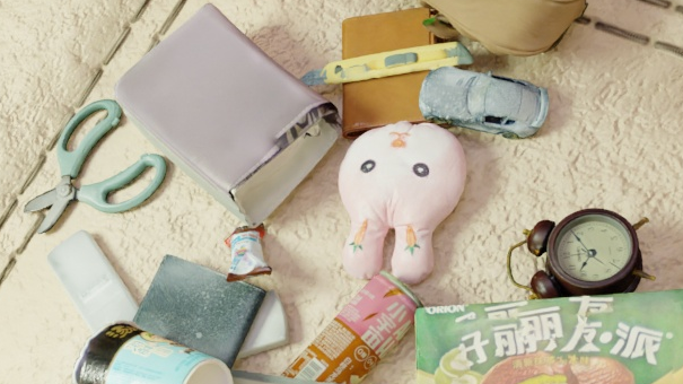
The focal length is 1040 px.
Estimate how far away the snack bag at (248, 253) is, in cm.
101.1
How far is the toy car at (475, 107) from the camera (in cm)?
98.4
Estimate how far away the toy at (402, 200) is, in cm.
98.9
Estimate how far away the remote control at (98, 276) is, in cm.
107.7
